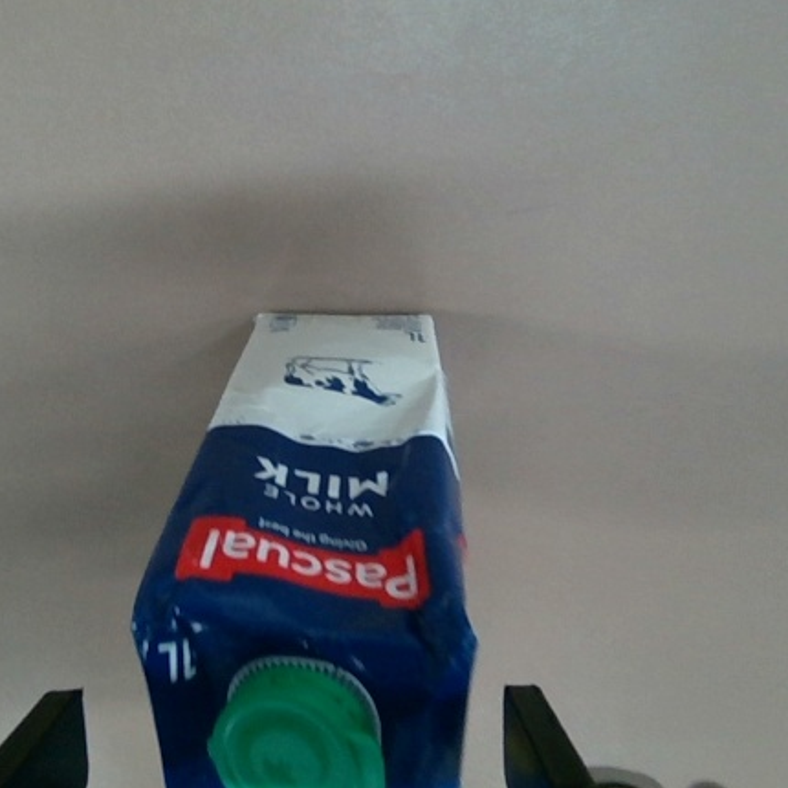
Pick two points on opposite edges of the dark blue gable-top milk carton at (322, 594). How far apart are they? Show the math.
Physical size ≈ 6.9 cm
Opposite edges: (138, 594), (464, 594)
Apparent size = 464 - 138 = 326 px
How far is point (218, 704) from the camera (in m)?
0.14
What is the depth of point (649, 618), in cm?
37.4
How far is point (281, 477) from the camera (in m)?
0.19
